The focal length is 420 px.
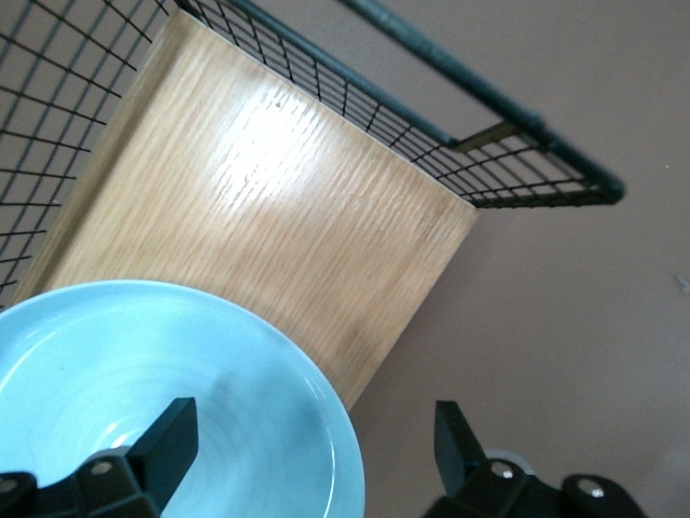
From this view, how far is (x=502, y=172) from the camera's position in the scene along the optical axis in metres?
0.34

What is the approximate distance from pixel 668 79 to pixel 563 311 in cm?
20.8

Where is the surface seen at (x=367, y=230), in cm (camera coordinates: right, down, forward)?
(0.8, -1.3, 18.2)

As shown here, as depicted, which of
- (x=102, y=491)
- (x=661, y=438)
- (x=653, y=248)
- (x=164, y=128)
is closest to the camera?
(x=102, y=491)

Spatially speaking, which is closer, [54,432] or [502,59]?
[54,432]

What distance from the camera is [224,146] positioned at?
0.17m

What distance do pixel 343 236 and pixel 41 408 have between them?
0.478ft

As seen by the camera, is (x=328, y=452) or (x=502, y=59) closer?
(x=328, y=452)

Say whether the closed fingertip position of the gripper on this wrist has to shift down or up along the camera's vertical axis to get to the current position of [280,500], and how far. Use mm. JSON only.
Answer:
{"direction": "down", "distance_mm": 46}

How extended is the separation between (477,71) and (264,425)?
0.30m

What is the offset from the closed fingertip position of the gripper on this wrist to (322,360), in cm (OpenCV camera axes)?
(0.0, -1.5, 2.5)

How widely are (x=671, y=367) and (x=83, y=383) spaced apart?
1.477 feet

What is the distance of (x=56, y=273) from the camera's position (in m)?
0.18

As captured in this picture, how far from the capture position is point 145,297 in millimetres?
171

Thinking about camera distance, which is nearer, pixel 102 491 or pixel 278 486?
pixel 102 491

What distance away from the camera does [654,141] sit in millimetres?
345

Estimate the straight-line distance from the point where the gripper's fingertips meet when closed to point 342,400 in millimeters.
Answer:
28

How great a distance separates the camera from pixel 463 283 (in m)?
0.35

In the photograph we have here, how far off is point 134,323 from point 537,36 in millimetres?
353

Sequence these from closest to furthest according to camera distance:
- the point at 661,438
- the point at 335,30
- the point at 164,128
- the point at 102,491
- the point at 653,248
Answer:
the point at 102,491
the point at 164,128
the point at 335,30
the point at 653,248
the point at 661,438

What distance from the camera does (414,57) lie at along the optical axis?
32.7 centimetres

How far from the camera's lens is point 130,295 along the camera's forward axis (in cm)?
17.0

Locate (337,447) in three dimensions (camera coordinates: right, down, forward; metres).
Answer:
(-0.004, 0.081, 0.181)

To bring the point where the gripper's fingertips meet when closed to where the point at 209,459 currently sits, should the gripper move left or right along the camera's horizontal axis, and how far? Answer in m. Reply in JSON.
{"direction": "left", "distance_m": 0.050}

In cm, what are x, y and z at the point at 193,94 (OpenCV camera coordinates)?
(-6.3, -6.8, 17.0)

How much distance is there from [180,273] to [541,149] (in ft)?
0.49

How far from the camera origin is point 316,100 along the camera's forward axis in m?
0.17
